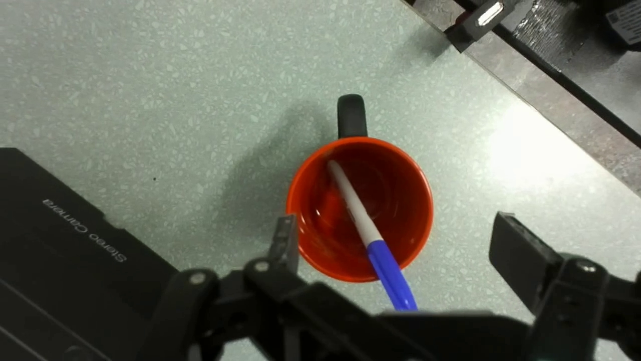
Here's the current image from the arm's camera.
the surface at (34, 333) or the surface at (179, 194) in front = The surface at (34, 333)
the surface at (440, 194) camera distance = 30.9 cm
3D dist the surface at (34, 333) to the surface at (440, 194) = 31.3 cm
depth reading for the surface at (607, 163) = 30.3 cm
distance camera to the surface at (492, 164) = 30.5 cm
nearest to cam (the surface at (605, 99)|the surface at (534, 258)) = The surface at (534, 258)
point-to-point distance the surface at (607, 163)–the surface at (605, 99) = 5.2 cm
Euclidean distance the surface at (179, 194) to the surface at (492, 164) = 26.6 cm
